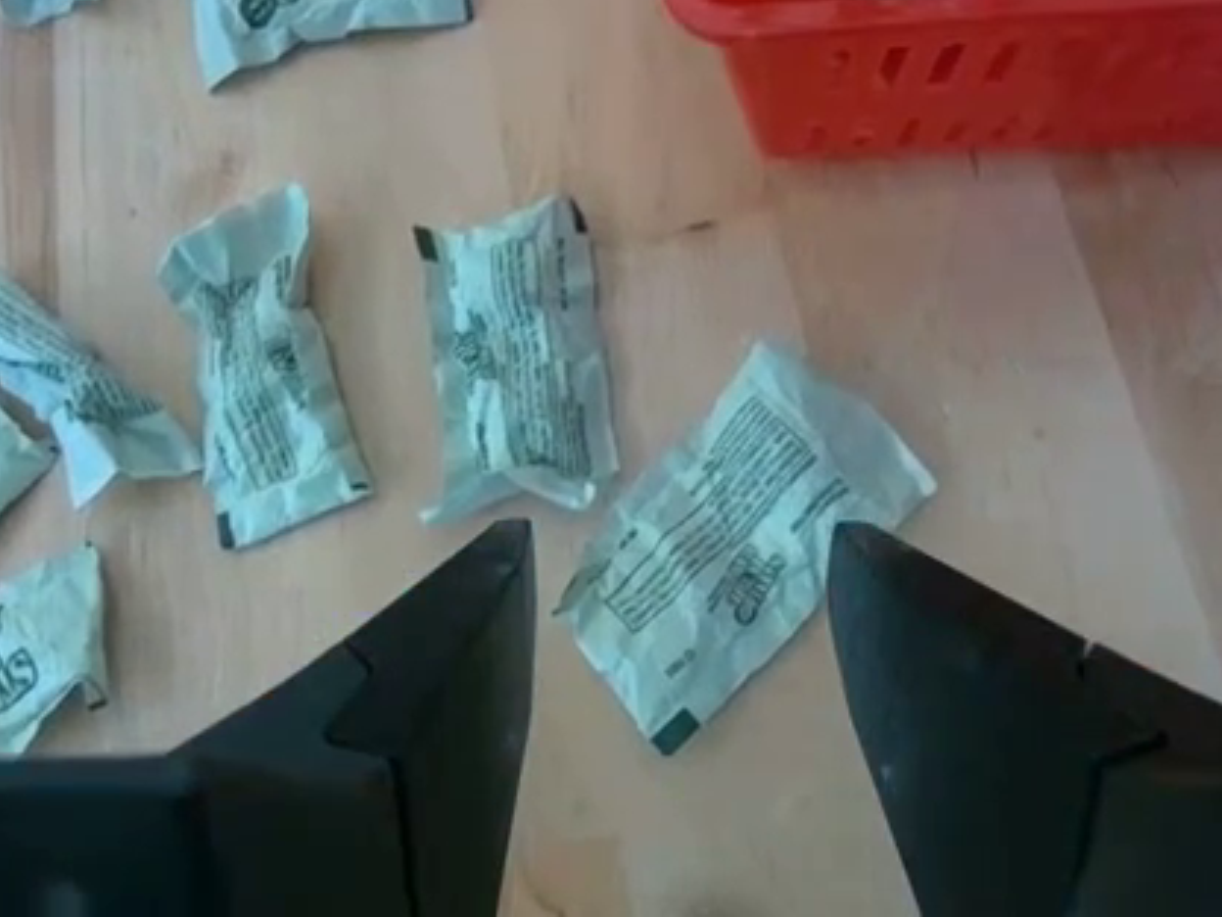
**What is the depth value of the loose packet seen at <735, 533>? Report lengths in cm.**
It's about 14.7 centimetres away.

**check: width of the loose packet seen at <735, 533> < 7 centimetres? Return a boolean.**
true

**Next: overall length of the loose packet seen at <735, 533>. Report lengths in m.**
Best guess, 0.059 metres.

